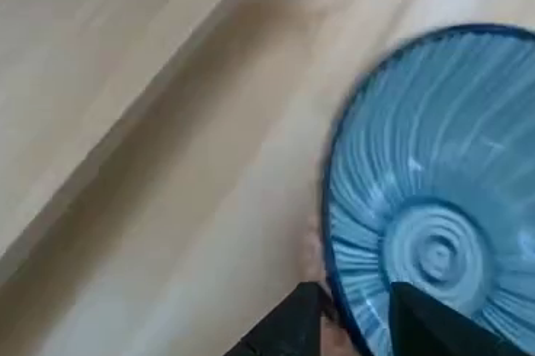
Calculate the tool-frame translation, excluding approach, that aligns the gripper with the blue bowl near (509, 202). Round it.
Jog 6 centimeters to the right and 1 centimeter up.
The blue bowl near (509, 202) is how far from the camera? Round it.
Estimated at 16 centimeters.
